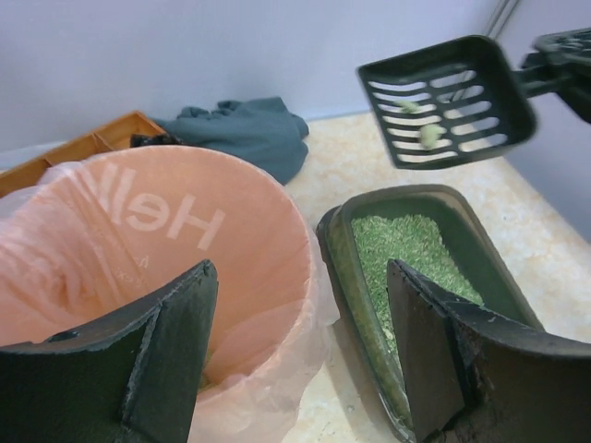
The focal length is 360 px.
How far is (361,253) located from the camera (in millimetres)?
592

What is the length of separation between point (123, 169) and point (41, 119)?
0.392 metres

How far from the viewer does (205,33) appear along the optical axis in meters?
0.588

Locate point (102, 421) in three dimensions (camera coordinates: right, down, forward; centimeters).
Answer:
(-3.7, 3.7, 6.7)

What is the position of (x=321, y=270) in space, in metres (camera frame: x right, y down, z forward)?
(0.018, 0.040, 0.295)

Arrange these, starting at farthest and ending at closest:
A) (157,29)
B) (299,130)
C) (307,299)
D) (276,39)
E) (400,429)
(299,130) → (276,39) → (157,29) → (400,429) → (307,299)

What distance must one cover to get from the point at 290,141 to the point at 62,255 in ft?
1.362

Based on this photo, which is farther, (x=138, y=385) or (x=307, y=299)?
(x=307, y=299)

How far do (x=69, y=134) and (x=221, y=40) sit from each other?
0.314m

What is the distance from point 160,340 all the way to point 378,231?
0.542 m

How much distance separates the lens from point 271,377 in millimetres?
238

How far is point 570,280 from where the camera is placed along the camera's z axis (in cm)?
63.9

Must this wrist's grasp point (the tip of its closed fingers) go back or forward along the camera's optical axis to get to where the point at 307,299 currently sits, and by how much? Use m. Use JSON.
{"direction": "forward", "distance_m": 0.118}

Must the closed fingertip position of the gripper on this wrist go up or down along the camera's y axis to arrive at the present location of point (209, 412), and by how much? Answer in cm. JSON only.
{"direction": "down", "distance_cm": 9.7}

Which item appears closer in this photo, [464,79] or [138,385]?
[138,385]

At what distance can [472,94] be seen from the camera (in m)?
0.288

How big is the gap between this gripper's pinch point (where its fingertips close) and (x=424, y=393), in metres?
0.065

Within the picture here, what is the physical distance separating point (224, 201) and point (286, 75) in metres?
0.445

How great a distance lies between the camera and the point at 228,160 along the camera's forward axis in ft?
1.124

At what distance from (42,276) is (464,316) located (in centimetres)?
30.2

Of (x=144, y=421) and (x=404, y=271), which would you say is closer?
(x=144, y=421)

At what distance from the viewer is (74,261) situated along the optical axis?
0.313 metres

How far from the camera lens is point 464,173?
0.769 metres

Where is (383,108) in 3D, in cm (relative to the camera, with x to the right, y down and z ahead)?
(6.5, -8.8, 27.9)

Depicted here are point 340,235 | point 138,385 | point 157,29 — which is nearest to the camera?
point 138,385

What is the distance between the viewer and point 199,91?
26.29 inches

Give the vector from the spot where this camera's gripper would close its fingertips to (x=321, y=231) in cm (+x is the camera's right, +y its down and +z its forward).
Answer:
(3.1, -0.6, 38.7)
